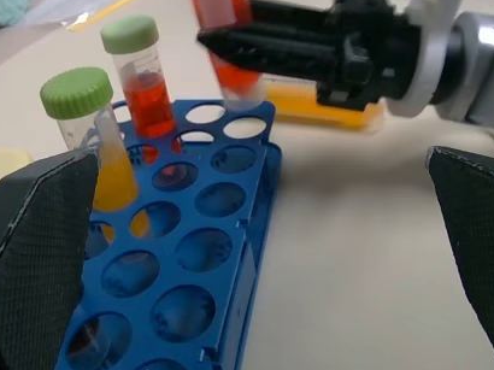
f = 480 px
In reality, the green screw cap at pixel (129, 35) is 3 centimetres wide.
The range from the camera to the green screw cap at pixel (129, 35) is 28 centimetres.
